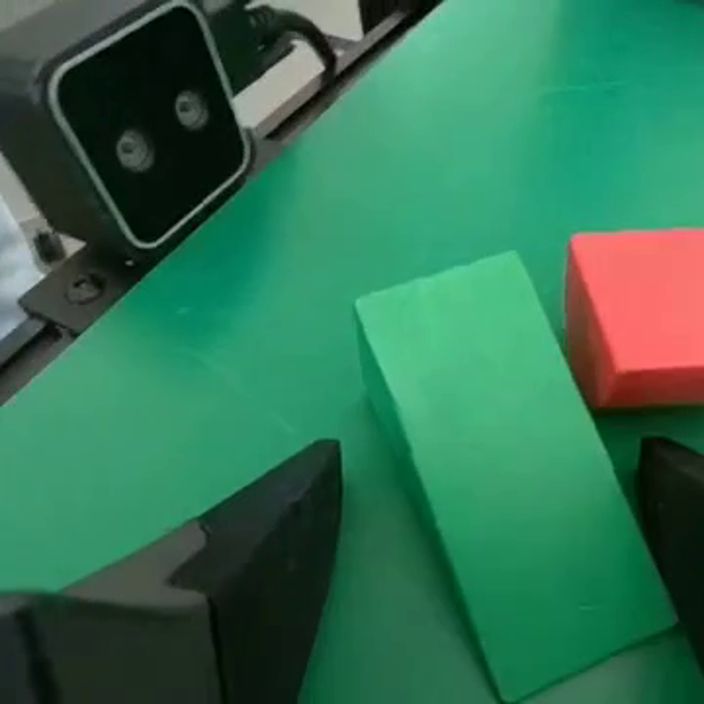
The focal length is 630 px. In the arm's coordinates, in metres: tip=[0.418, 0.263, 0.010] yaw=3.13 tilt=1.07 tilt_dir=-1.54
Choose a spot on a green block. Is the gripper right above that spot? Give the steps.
Green block: at (505, 470)
Going straight down, the gripper lands at: (484, 461)
Error right in the picture ≈ 0.003 m
Error up in the picture ≈ -0.009 m
Picture right, in the arm's axes = (cos(yaw), sin(yaw)) = (cos(3.13), sin(3.13)) = (-1.000, 0.012)
Picture up, in the arm's axes = (-sin(yaw), cos(yaw)) = (-0.012, -1.000)
Move = error right * picture right + error up * picture up = 0.003 * (-1.000, 0.012) + (-0.009) * (-0.012, -1.000) = (-0.003, 0.009) m
Goal = tip + move = (0.418, 0.263) + (-0.003, 0.009) = (0.415, 0.272) m
Length of the move = sqrt((-0.003)^2 + 0.009^2) = 0.009 m
Lined up (within 0.02 m)? 0.009 < 0.02, so yes
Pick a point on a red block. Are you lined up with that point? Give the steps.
Red block: at (671, 319)
Going straight down, the gripper lands at: (484, 461)
Error right in the picture ≈ 0.032 m
Error up in the picture ≈ 0.014 m
Picture right, in the arm's axes = (cos(yaw), sin(yaw)) = (cos(3.13), sin(3.13)) = (-1.000, 0.012)
Picture up, in the arm's axes = (-sin(yaw), cos(yaw)) = (-0.012, -1.000)
Move = error right * picture right + error up * picture up = 0.032 * (-1.000, 0.012) + 0.014 * (-0.012, -1.000) = (-0.032, -0.014) m
Goal = tip + move = (0.418, 0.263) + (-0.032, -0.014) = (0.386, 0.249) m
Length of the move = sqrt((-0.032)^2 + (-0.014)^2) = 0.035 m
Lined up (within 0.02 m)? 0.035 >= 0.02, so no
